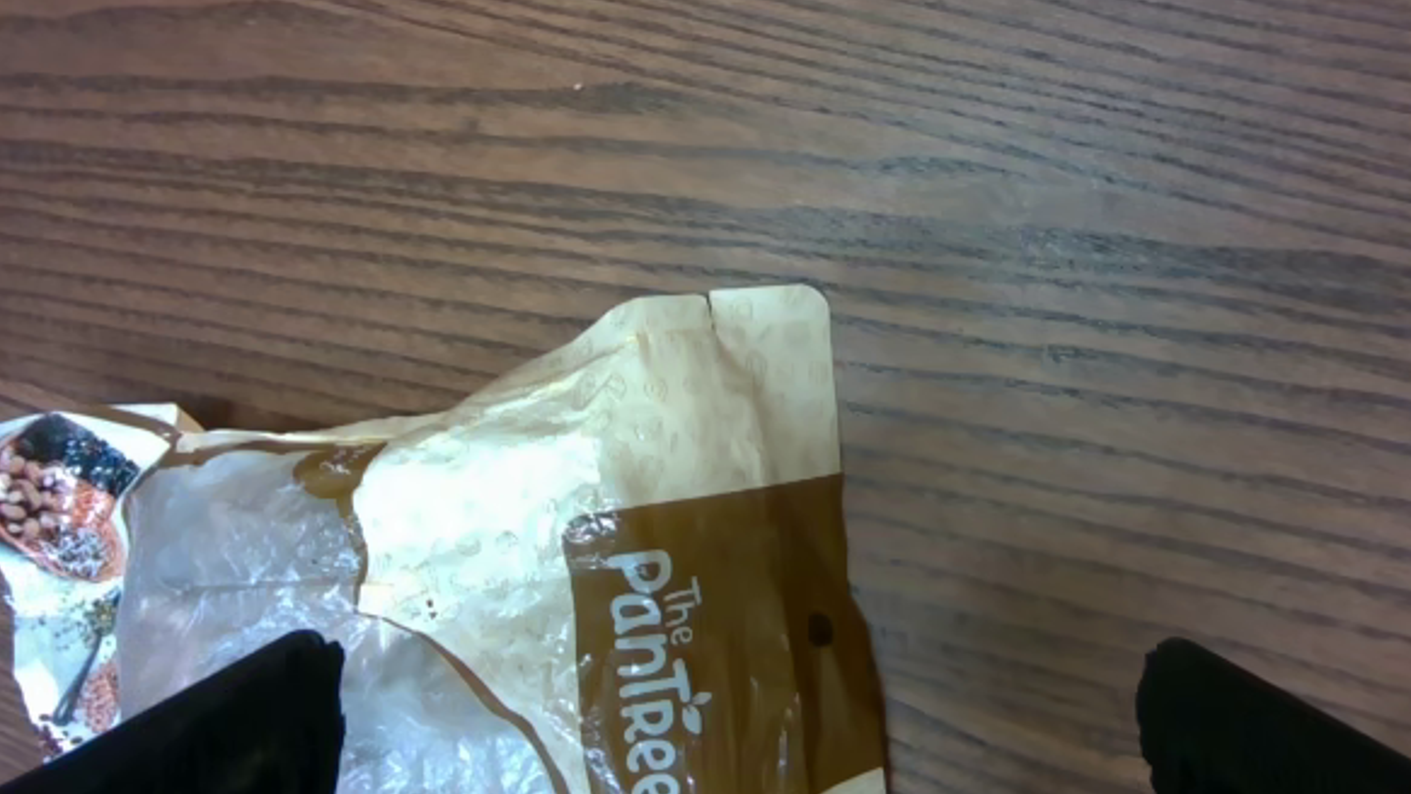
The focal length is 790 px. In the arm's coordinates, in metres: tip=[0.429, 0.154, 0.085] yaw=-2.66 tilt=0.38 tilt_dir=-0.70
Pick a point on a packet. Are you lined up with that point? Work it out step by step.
Packet: pixel (557, 548)
Going straight down, the gripper lands at: (818, 515)
Error right in the image ≈ -0.050 m
Error up in the image ≈ -0.002 m
Image right, in the arm's axes = (cos(yaw), sin(yaw)) = (cos(-2.66), sin(-2.66)) = (-0.886, -0.463)
Image up, in the arm's axes = (-sin(yaw), cos(yaw)) = (0.463, -0.886)
Move = error right · image right + error up · image up = -0.050 · (-0.886, -0.463) + (-0.002) · (0.463, -0.886) = (0.043, 0.025) m
Goal = tip + move = (0.429, 0.154) + (0.043, 0.025) = (0.472, 0.179) m
Length of the move = √(0.043² + 0.025²) = 0.050 m
Lined up (within 0.02 m)? 0.050 ≥ 0.02, so no
